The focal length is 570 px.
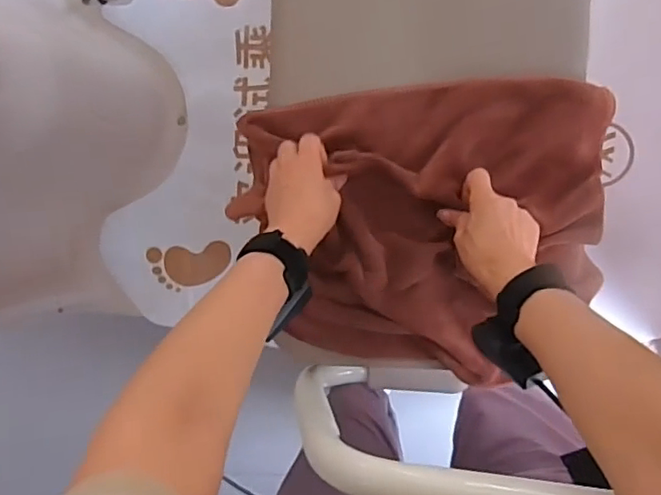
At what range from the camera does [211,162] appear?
1030 millimetres

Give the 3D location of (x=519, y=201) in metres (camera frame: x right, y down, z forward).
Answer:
(0.194, -0.047, 0.580)

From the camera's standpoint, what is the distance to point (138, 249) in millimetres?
1032

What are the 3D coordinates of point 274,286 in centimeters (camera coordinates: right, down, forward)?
(-4.3, 3.0, 44.0)

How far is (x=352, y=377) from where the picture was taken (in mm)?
668

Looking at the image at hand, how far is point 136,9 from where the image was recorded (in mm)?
1009

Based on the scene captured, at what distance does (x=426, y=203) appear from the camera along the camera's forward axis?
58.6 centimetres

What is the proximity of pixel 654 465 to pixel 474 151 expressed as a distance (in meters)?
0.345

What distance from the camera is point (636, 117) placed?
1020mm

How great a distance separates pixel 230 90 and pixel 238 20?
0.124m

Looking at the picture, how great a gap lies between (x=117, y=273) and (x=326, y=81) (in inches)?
24.56

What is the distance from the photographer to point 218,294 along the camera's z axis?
1.325ft

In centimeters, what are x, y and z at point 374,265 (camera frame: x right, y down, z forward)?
(4.5, 1.9, 58.3)

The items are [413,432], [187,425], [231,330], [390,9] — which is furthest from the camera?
[413,432]

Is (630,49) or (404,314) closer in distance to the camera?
(404,314)

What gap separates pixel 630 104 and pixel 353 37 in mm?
684

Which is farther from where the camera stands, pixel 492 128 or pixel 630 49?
pixel 630 49

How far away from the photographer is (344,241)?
58.8 centimetres

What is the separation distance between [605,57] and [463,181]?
64.6cm

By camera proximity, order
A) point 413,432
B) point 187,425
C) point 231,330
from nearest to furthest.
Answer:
point 187,425, point 231,330, point 413,432

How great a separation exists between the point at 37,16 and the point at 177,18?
231 millimetres

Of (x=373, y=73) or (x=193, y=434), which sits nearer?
(x=193, y=434)

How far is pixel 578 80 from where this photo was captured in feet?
1.866
